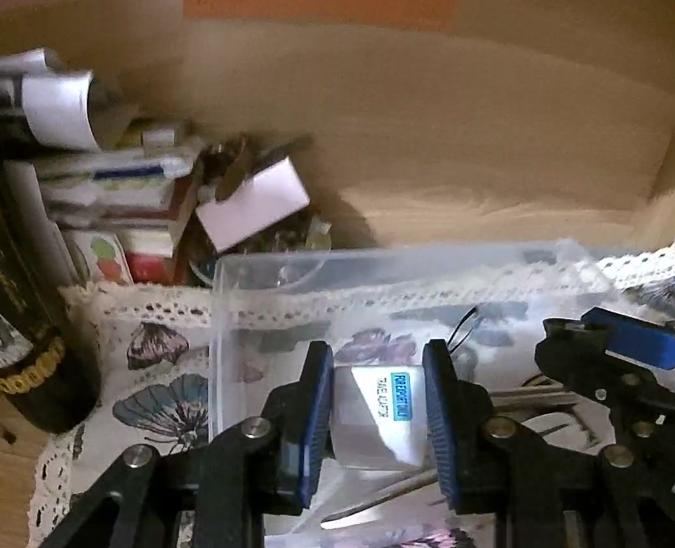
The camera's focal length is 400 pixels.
- Say the depth of the spot at column 451, row 171. I need it in cm.
- About 34.2 cm.
- Where in the image do you see a white travel adapter, and how far from the camera (in cm)? Write 'missing' for anything that's not in the picture.
- column 373, row 419, 11.6 cm
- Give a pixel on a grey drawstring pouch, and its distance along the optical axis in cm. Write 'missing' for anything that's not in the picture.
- missing
